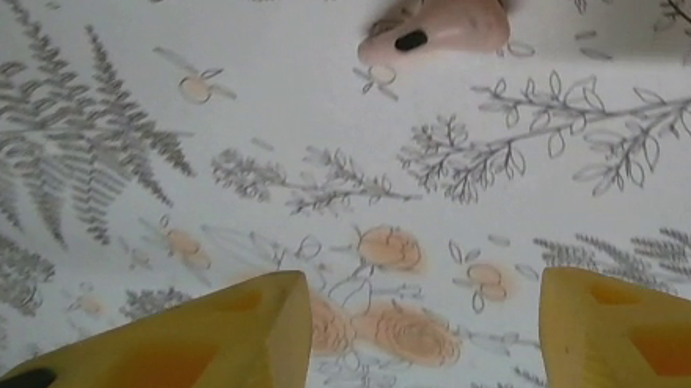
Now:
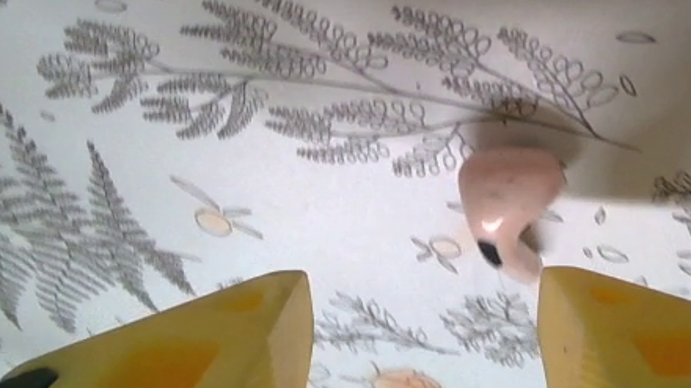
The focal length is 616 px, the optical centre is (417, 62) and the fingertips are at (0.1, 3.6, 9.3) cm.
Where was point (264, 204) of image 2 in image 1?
[231, 60]
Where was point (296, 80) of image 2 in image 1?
out of view
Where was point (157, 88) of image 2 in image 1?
out of view
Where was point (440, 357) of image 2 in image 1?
[407, 204]
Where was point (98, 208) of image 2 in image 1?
[105, 95]
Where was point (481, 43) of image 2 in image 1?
out of view
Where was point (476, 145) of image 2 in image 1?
out of view
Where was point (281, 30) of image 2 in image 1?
out of view
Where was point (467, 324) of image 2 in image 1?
[420, 159]
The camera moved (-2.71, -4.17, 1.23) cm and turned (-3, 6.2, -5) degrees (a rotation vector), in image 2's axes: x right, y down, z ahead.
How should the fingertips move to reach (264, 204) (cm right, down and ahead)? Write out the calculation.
Match in image 1: (231, 60)
Lens distortion: small
Corrected for the turn = (231, 60) rotated by (3, -6.2, 5) degrees = (157, 7)
Shift in y = 7 - 204 = -197 px
Pixels from centre = 7 - 62 = -55 px
Depth = (focal length × move down - pixels from centre × move ahead) / shift = (616 × (-4.17) - (-55) × 1.23) / (-197) = (-2568.72 - (-67.65)) / (-197) = -2501.07 / (-197) = 12.7 cm
Right of the camera = (x - centre x) × depth / focal length = (264 - 417) × 12.7 / 616 = -3.2 cm
Down from the camera = (y - centre y) × depth / focal length = (204 - 62) × 12.7 / 616 = 2.9 cm
Offset = (right, down, depth) - fingertips = (-3.2, 2.9, 12.7) - (0.1, 3.6, 9.3) = (-3.3, -0.7, 3.4) cm
Would the fingertips close on that exact spot? no
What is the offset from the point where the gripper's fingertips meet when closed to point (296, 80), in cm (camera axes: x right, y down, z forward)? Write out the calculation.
Match in image 1: out of view, so can't triangulate
Estimated depth ≈ 10.4 cm
Right of the camera = (x - centre x) × depth / focal length = (296 - 417) × 10.4 / 616 = -2.0 cm
Down from the camera = (y - centre y) × depth / focal length = (80 - 62) × 10.4 / 616 = 0.3 cm
Offset = (right, down, depth) - fingertips = (-2.0, 0.3, 10.4) - (0.1, 3.6, 9.3) = (-2.1, -3.3, 1.1) cm
Would the fingertips close on that exact spot? no
